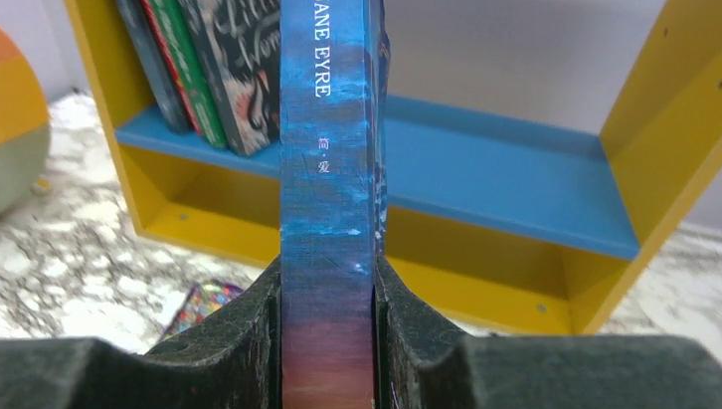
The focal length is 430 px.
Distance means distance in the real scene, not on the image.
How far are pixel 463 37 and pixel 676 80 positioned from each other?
270mm

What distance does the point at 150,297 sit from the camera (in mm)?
441

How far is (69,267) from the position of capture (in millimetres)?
459

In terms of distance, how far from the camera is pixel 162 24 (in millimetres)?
349

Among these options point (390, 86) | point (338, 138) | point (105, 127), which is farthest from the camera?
point (390, 86)

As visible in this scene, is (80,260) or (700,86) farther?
(80,260)

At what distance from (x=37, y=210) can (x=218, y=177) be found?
22.2 centimetres

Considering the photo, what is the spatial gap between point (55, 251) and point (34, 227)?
0.181 feet

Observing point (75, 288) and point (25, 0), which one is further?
point (25, 0)

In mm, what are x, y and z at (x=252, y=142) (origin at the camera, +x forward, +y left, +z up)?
(398, 101, 57)

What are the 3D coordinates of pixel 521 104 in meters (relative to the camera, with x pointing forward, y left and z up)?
(0.601, -0.222, 0.138)

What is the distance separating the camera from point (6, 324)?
39.8 centimetres

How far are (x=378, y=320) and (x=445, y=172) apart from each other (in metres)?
0.326

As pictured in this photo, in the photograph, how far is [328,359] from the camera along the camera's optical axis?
0.353 feet

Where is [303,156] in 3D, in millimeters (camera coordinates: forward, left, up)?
(110, 15, 12)

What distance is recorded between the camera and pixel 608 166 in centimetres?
45.0

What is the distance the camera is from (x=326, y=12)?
0.112 metres

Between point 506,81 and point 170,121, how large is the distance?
1.408 ft

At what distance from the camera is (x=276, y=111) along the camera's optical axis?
41.8cm

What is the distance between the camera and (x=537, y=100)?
59.2 centimetres

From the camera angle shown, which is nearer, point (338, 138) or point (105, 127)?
point (338, 138)

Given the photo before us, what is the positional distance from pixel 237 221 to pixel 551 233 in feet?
1.151

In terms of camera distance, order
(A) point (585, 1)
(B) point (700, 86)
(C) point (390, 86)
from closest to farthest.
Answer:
(B) point (700, 86) → (A) point (585, 1) → (C) point (390, 86)
